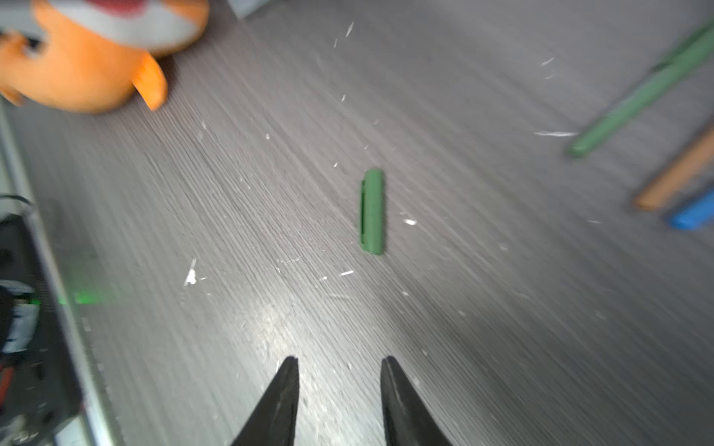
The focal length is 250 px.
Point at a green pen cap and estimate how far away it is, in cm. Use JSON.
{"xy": [373, 183], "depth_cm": 18.1}
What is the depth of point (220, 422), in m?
0.175
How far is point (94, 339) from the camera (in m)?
0.208
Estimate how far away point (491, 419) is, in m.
0.145
